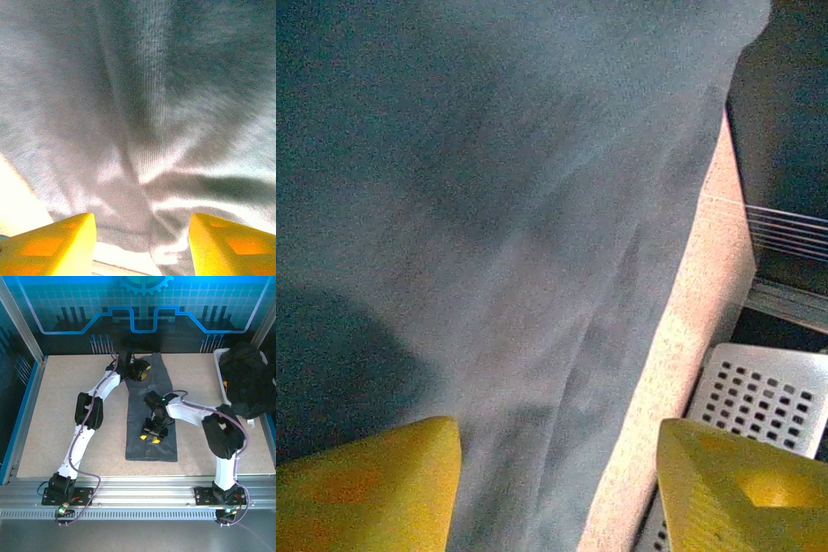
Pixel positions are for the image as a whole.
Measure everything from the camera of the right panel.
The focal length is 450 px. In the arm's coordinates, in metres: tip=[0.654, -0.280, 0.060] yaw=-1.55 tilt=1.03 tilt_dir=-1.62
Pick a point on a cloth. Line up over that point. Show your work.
Cloth: pixel (471, 172)
Going straight down, the gripper lands at: (444, 382)
Offset right in the image ≈ 0.016 m
Offset up in the image ≈ 0.047 m
Image right, in the arm's axes = (cos(yaw), sin(yaw)) = (cos(-1.55), sin(-1.55)) = (0.021, -1.000)
Image up, in the arm's axes = (-sin(yaw), cos(yaw)) = (1.000, 0.021)
Move = offset right · image right + offset up · image up = 0.016 · (0.021, -1.000) + 0.047 · (1.000, 0.021) = (0.047, -0.015) m
Goal = tip + move = (0.654, -0.280) + (0.047, -0.015) = (0.701, -0.295) m
Distance to move = √(0.047² + (-0.015)²) = 0.049 m
Lined up already (within 0.02 m)? 0.049 ≥ 0.02, so no
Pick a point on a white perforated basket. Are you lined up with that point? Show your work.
White perforated basket: pixel (765, 391)
Going straight down, the gripper lands at: (444, 382)
Offset right in the image ≈ 0.283 m
Offset up in the image ≈ -0.209 m
Image right, in the arm's axes = (cos(yaw), sin(yaw)) = (cos(-1.55), sin(-1.55)) = (0.021, -1.000)
Image up, in the arm's axes = (-sin(yaw), cos(yaw)) = (1.000, 0.021)
Move = offset right · image right + offset up · image up = 0.283 · (0.021, -1.000) + (-0.209) · (1.000, 0.021) = (-0.203, -0.287) m
Goal = tip + move = (0.654, -0.280) + (-0.203, -0.287) = (0.451, -0.567) m
Distance to move = √((-0.203)² + (-0.287)²) = 0.352 m
Lined up (within 0.02 m)? 0.352 ≥ 0.02, so no
